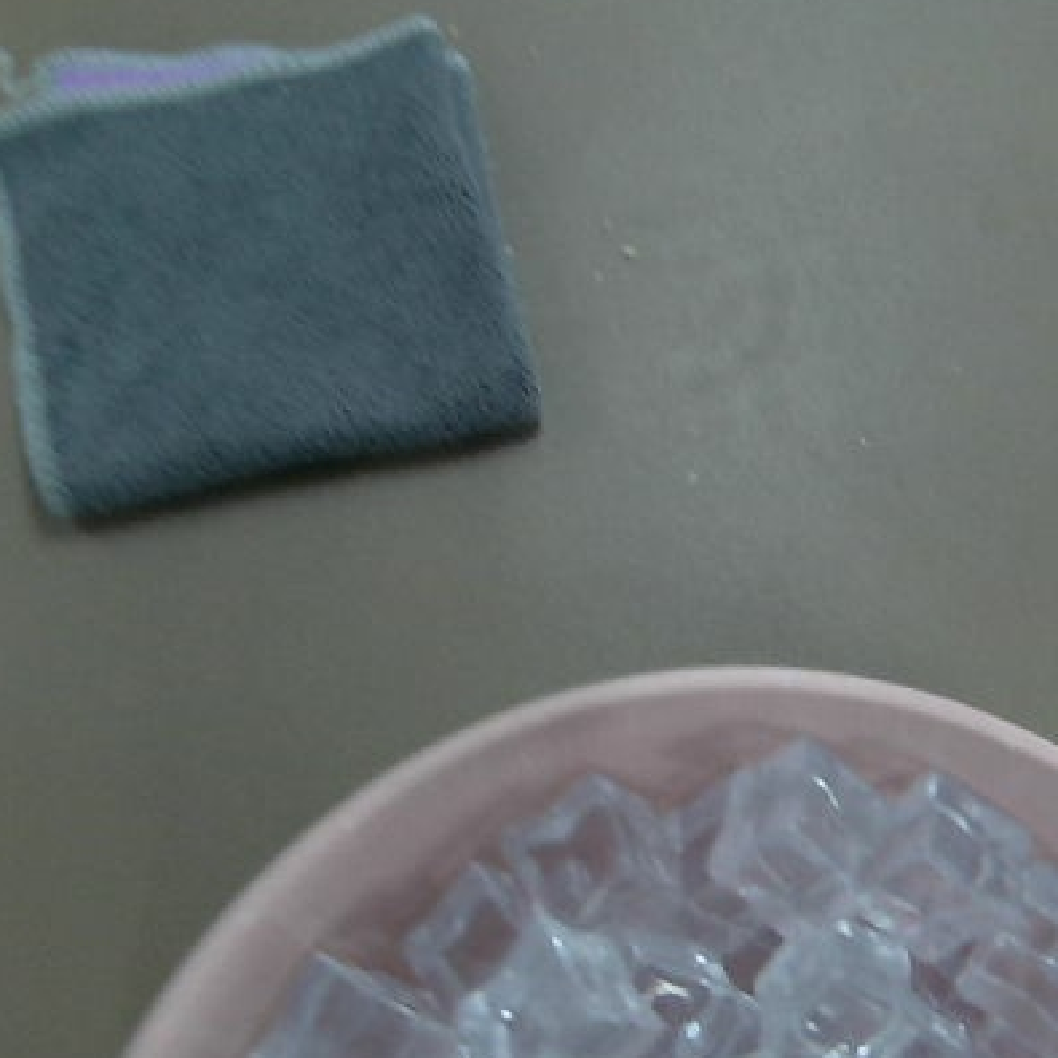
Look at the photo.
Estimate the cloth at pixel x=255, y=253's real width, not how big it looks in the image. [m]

Around 0.127 meters.

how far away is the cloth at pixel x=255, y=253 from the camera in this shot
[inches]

Around 12.5 inches.

